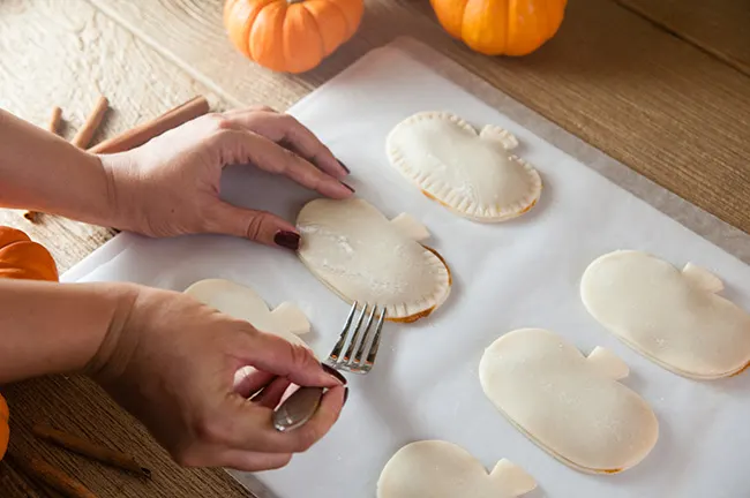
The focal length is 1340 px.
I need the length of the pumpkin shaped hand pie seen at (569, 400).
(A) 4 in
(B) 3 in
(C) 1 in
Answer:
A
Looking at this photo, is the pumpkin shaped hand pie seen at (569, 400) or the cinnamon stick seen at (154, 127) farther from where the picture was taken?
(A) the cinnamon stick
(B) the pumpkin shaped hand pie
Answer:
A
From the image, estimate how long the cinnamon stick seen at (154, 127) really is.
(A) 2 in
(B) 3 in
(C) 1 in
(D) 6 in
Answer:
B
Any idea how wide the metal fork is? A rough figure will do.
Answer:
1 in.
